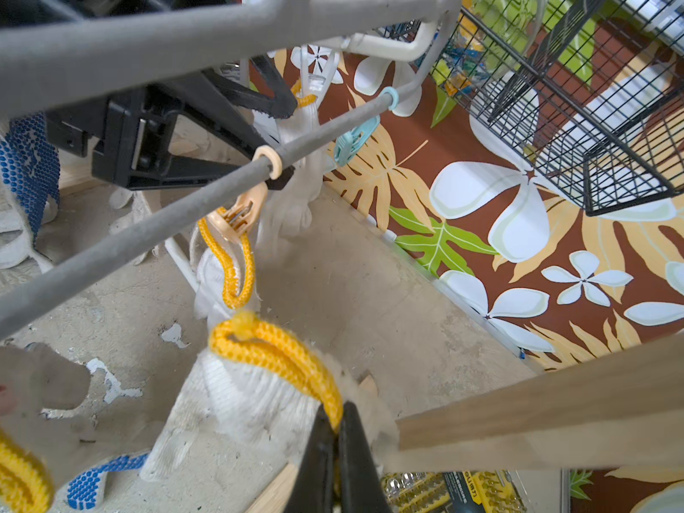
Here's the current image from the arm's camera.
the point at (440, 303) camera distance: 20 inches.
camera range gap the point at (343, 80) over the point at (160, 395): 6 inches.
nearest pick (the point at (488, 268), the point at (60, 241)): The point at (60, 241).
